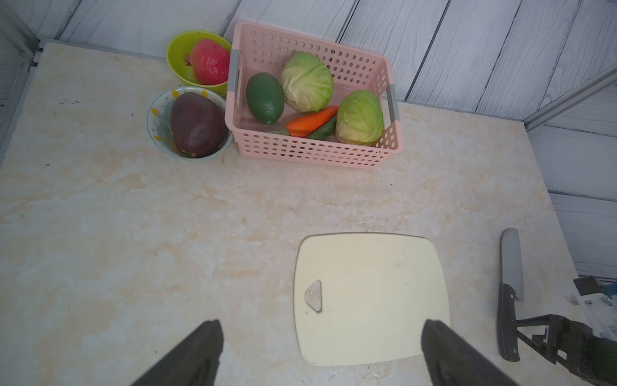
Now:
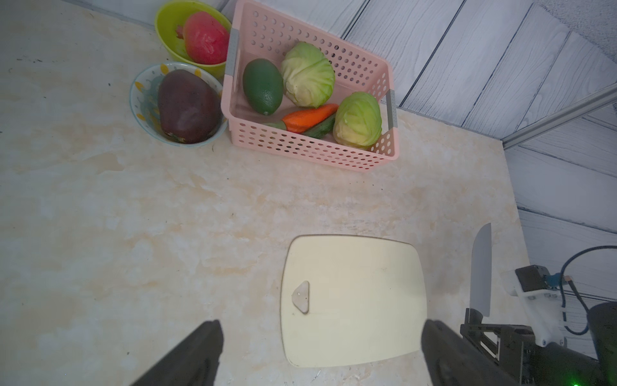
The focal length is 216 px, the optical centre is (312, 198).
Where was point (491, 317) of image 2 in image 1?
[525, 310]
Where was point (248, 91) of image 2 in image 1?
[251, 104]
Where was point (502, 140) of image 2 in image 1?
[524, 121]
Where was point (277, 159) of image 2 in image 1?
[283, 164]
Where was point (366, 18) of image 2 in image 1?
[358, 19]
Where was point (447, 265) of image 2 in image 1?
[469, 257]
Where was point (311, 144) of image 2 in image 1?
[313, 146]
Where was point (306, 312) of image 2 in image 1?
[319, 310]
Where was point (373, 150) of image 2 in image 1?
[378, 145]
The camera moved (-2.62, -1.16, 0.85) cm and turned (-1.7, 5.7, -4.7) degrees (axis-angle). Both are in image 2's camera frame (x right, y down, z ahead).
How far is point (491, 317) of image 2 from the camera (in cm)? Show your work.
In image 1: (525, 310)
Lens distortion: small, but non-square pixels can throw off triangulation
Depth ≈ 49.1 cm
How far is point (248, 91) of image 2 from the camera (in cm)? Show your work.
In image 1: (251, 104)
Lens distortion: small, but non-square pixels can throw off triangulation
Depth ≈ 35.2 cm
